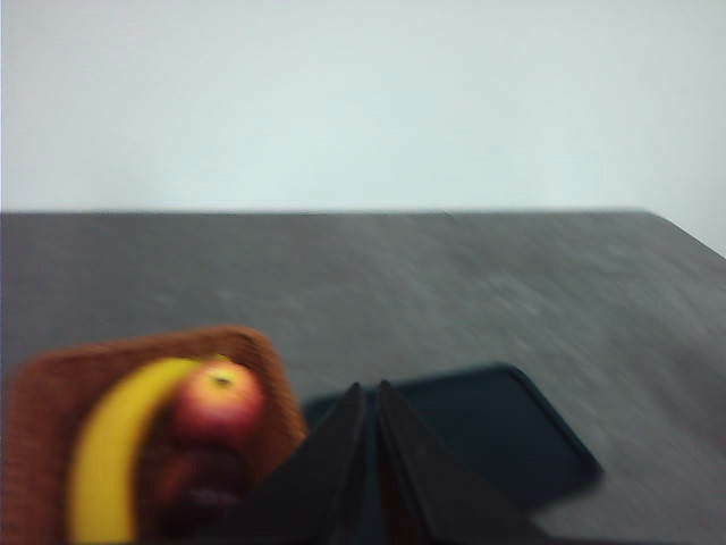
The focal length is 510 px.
Of point (677,65) and point (14,402), which one is farther from the camera? Point (677,65).
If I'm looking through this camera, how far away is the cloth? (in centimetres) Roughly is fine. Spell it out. Not found.
At what distance from the camera does the banana appear? (in centimetres) Roughly is fine. Spell it out. Thirty-seven centimetres.
